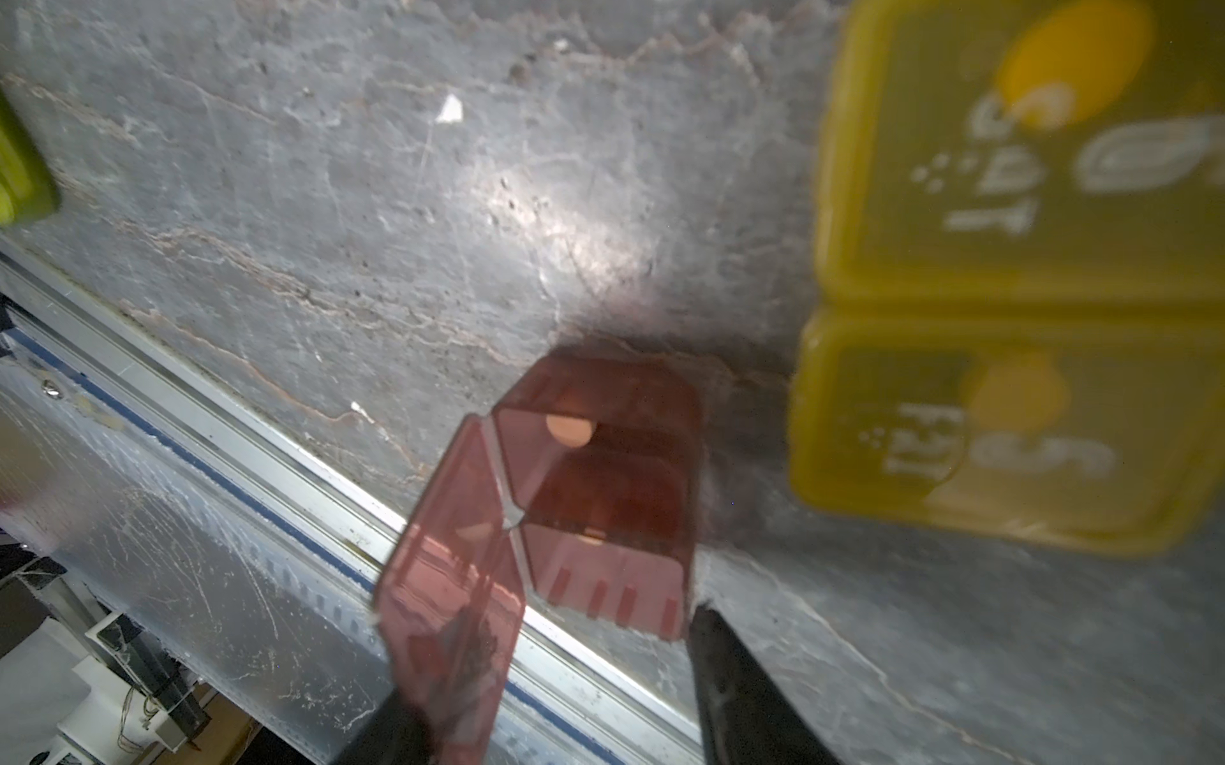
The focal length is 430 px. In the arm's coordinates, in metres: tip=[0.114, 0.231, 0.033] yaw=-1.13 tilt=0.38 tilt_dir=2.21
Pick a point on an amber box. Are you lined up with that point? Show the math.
Amber box: pixel (994, 397)
Going straight down, the gripper lands at: (629, 534)
Offset right in the image ≈ 0.047 m
Offset up in the image ≈ 0.066 m
Image right, in the arm's axes = (cos(yaw), sin(yaw)) = (cos(-1.13), sin(-1.13)) = (0.427, -0.904)
Image up, in the arm's axes = (-sin(yaw), cos(yaw)) = (0.904, 0.427)
Move = offset right × image right + offset up × image up = 0.047 × (0.427, -0.904) + 0.066 × (0.904, 0.427) = (0.080, -0.014) m
New position = tip + move = (0.114, 0.231) + (0.080, -0.014) = (0.194, 0.217) m
Length of the move = √(0.080² + (-0.014)²) = 0.081 m
Lined up (within 0.02 m)? 0.081 ≥ 0.02, so no
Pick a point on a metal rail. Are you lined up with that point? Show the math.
Metal rail: pixel (282, 470)
Going straight down, the gripper lands at: (629, 534)
Offset right in the image ≈ -0.147 m
Offset up in the image ≈ -0.028 m (measured parallel to the ground, though from here the point appears above the landing spot)
Image right, in the arm's axes = (cos(yaw), sin(yaw)) = (cos(-1.13), sin(-1.13)) = (0.427, -0.904)
Image up, in the arm's axes = (-sin(yaw), cos(yaw)) = (0.904, 0.427)
Move = offset right × image right + offset up × image up = -0.147 × (0.427, -0.904) + (-0.028) × (0.904, 0.427) = (-0.088, 0.121) m
New position = tip + move = (0.114, 0.231) + (-0.088, 0.121) = (0.026, 0.352) m
Length of the move = √((-0.088)² + 0.121²) = 0.150 m
Lined up (within 0.02 m)? 0.150 ≥ 0.02, so no
